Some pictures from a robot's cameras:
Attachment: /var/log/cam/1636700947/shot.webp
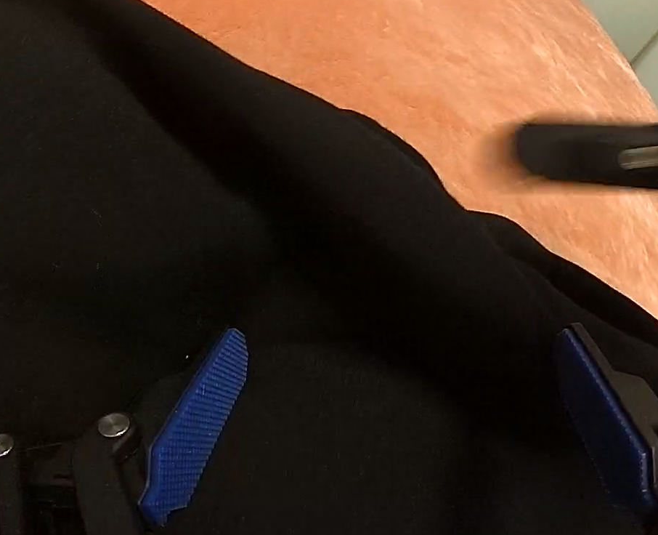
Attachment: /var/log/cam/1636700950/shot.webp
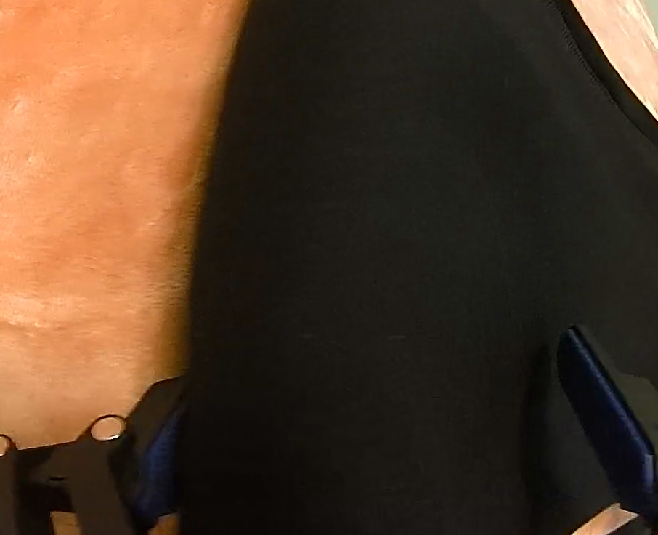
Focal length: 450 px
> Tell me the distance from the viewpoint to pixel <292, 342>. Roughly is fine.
8 centimetres
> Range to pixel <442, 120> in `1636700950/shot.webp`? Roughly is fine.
11 centimetres
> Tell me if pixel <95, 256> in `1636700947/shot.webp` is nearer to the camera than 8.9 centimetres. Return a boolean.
false
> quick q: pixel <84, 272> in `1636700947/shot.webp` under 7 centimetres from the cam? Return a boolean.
false
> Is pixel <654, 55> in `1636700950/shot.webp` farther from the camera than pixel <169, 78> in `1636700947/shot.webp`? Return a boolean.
true
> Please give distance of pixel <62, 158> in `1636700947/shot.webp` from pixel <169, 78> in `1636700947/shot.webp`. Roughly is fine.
5 centimetres
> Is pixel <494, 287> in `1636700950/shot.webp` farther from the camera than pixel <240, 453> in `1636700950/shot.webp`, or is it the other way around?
pixel <494, 287> in `1636700950/shot.webp`
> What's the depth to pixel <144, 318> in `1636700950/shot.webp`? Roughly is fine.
12 centimetres
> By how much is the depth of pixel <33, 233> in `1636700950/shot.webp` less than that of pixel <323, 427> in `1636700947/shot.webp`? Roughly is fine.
3 centimetres
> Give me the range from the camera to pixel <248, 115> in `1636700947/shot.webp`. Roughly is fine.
14 centimetres
